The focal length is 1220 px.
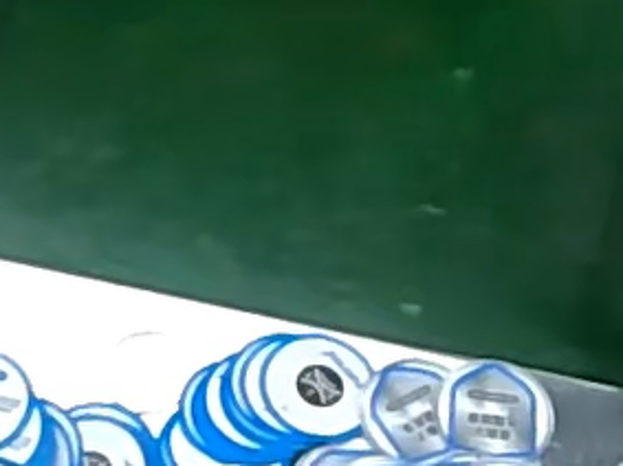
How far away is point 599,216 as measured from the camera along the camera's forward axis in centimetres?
57.2

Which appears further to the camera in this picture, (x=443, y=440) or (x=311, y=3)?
(x=311, y=3)

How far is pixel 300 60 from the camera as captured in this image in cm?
61.3

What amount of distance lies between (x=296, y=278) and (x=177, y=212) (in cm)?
6.5

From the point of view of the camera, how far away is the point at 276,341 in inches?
19.86

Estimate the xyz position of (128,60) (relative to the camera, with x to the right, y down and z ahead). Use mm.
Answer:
(-90, -85, 607)

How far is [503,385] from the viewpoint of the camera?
0.503 m

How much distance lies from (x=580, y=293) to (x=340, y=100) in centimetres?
15.1

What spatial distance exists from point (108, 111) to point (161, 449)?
18.9 cm

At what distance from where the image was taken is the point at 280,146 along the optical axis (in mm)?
590

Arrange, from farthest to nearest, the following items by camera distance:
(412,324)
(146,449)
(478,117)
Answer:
(478,117) > (412,324) > (146,449)

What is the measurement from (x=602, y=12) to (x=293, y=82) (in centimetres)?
17.1

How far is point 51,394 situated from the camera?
49.7 cm

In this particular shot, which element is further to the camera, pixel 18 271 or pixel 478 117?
pixel 478 117

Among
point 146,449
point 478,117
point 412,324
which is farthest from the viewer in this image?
point 478,117

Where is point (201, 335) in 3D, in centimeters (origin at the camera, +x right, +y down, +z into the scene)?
(-4.7, 4.4, 52.4)

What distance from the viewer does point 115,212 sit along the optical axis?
22.25 inches

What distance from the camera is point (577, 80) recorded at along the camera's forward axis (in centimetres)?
61.2

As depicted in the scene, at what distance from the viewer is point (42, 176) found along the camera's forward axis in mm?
575

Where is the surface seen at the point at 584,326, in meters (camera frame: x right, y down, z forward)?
(0.122, 0.042, 0.542)

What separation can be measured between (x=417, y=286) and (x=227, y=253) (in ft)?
0.287

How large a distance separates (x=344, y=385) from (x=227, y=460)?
5.7 centimetres
